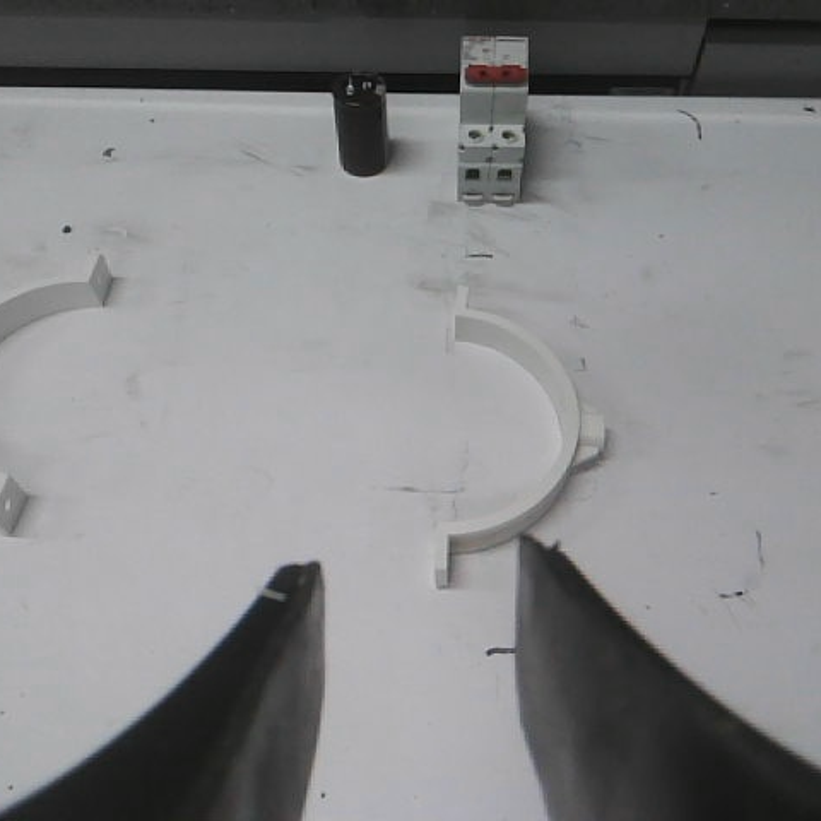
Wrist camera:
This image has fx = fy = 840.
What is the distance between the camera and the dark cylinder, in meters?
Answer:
0.457 meters
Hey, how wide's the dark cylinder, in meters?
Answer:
0.028 meters
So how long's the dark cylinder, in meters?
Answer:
0.056 meters
